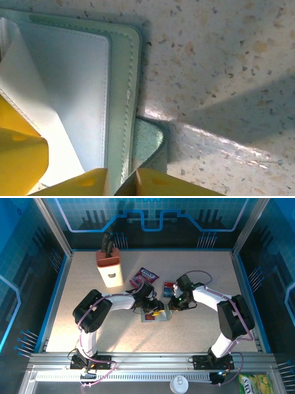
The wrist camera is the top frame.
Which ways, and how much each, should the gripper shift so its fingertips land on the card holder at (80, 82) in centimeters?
Left by 2 centimetres, up by 2 centimetres, forward by 4 centimetres.
